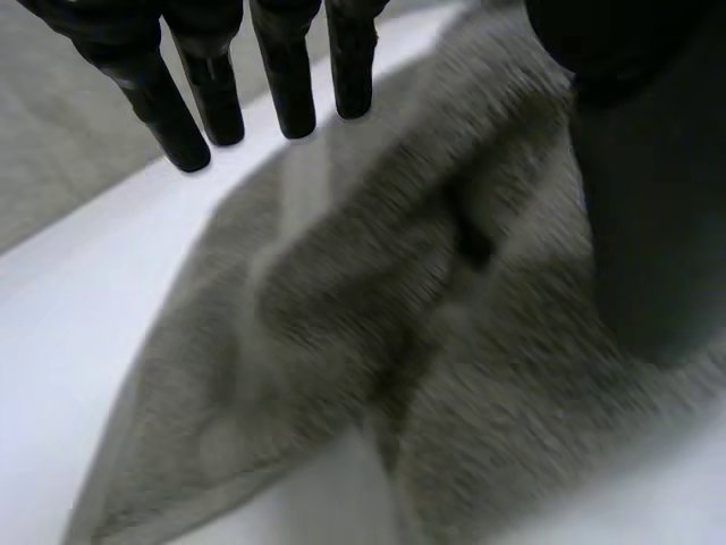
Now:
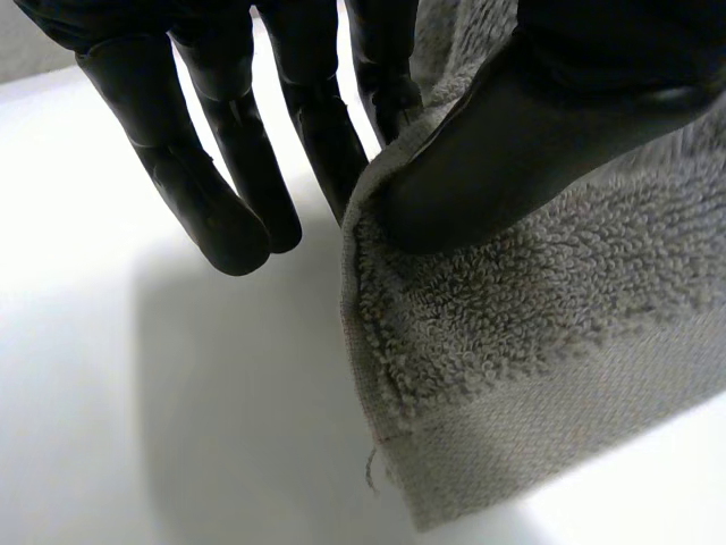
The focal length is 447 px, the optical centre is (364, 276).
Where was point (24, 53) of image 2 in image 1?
out of view
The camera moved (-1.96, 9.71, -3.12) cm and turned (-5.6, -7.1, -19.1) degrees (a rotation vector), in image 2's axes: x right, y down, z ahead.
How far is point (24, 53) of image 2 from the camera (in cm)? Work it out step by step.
In image 1: out of view, so can't triangulate
Estimated depth ~ 53.7 cm
